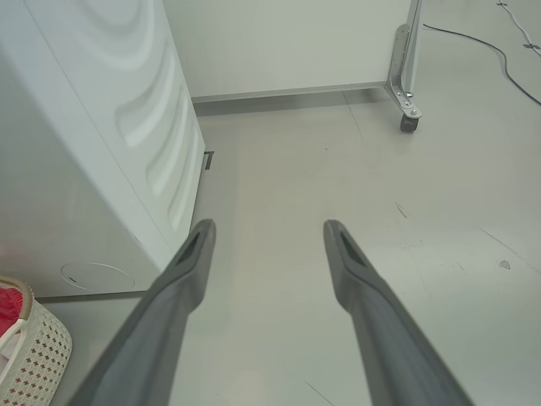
does the caster at [409, 123] exceed 610 mm in distance from the camera
yes
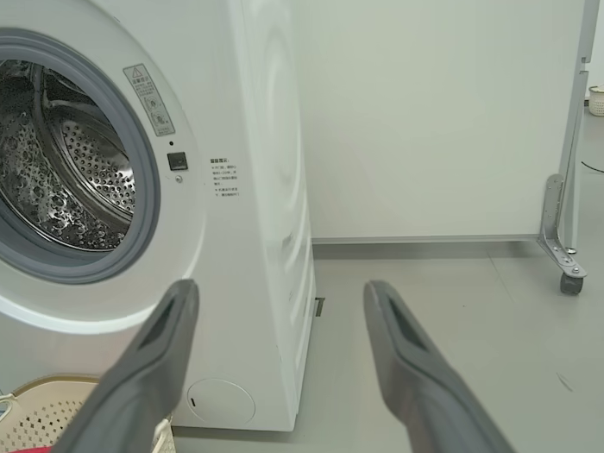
does the spot at pixel [4, 369] exceed 260 mm in distance from the camera
yes
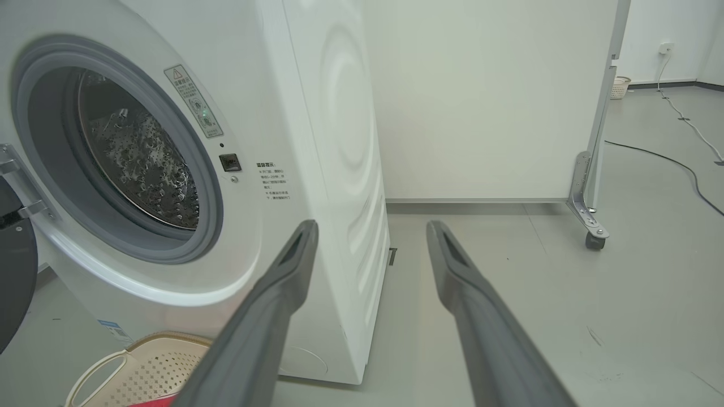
does the white partition panel at [486, 96] exceed 350 mm in distance from the camera
yes
